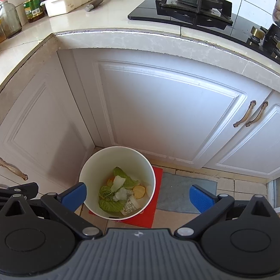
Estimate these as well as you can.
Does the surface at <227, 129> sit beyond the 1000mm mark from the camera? no
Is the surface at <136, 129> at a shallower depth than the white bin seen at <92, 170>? no
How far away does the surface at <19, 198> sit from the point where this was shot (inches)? Around 3in.
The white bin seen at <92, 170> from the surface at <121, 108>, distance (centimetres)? 25cm
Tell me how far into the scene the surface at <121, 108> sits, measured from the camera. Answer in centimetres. The surface at <121, 108> sits about 59cm away.
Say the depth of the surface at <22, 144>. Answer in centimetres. 36cm from the camera.
